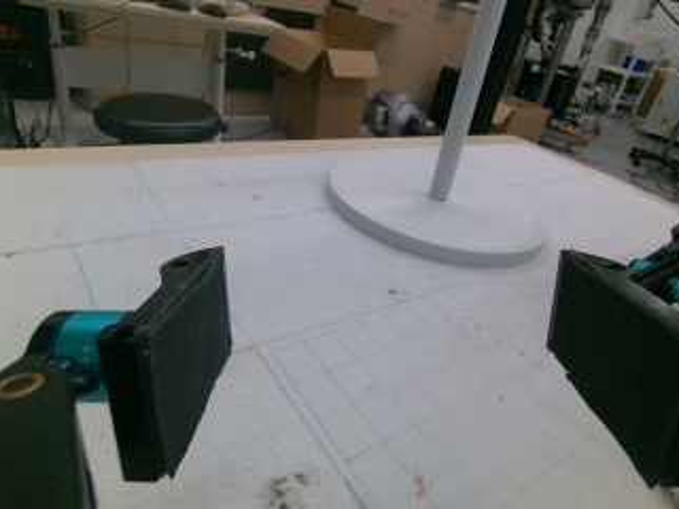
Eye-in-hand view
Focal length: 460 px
- What depth would a depth sensor at the camera report for the point at x=436, y=448? Round it.
- Approximately 0.2 m
- Compute the depth difference, the point at x=620, y=60 minus the point at x=433, y=109. Round it.
- Approximately 0.8 m
- Is the point at x=535, y=30 in excess of 1.7 m from the lens? True or false?
- True
- What is the depth value of the point at x=442, y=81? Round it.
- Approximately 3.3 m
- What's the z-distance of the point at x=486, y=90 from the camera? Round it.
- Approximately 1.5 m
- Is it more than 0.1 m from the camera to the point at x=200, y=401? True or false?
- False
